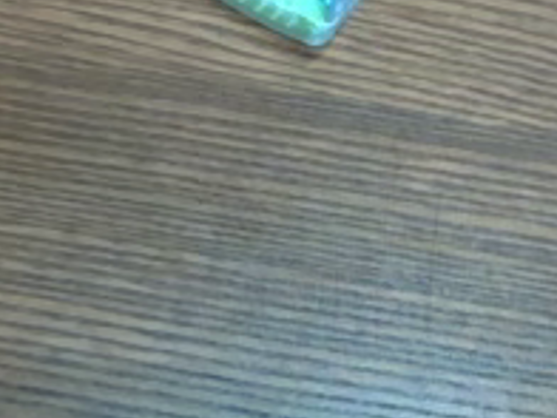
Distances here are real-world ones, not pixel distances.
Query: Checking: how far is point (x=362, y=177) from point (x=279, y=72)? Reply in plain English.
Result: approx 1.4 in
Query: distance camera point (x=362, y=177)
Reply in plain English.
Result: The camera is 8.7 in from point (x=362, y=177).
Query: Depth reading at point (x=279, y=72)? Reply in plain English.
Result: About 9.2 in from the camera.
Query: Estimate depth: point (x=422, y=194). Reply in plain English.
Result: Roughly 8.7 in from the viewpoint.
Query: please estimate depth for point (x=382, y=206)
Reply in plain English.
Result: Point (x=382, y=206) sits about 8.6 in away.
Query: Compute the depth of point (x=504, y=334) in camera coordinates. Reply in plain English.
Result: Estimated at 8.1 in.
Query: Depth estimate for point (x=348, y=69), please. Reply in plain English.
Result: About 9.4 in.
